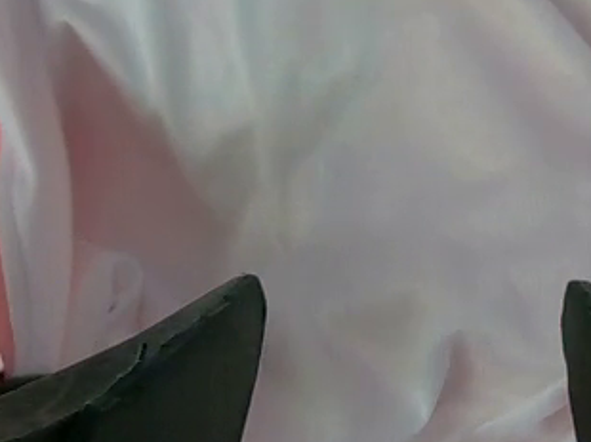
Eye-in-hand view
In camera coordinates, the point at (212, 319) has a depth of 123 mm.
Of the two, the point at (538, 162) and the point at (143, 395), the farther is the point at (538, 162).
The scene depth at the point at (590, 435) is 117 mm.
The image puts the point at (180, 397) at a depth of 108 mm.
